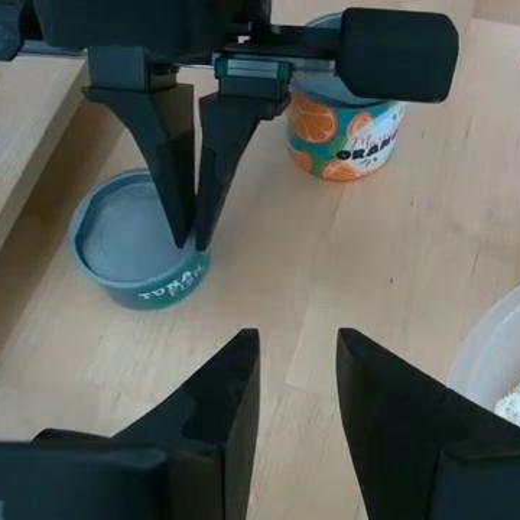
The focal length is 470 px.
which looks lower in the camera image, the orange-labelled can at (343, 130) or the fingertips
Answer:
In the camera image, the fingertips appear lower than the orange-labelled can at (343, 130).
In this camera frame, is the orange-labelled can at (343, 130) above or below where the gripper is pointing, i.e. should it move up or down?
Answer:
Up.
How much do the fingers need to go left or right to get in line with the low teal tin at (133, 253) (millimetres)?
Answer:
Maybe 67 millimetres to the left.
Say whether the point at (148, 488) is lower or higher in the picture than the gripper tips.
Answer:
The point at (148, 488) is lower in the picture.
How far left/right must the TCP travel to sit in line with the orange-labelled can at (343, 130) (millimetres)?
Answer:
Close to 33 millimetres to the right.
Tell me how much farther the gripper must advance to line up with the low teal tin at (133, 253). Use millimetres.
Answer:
114 millimetres along the approach axis.
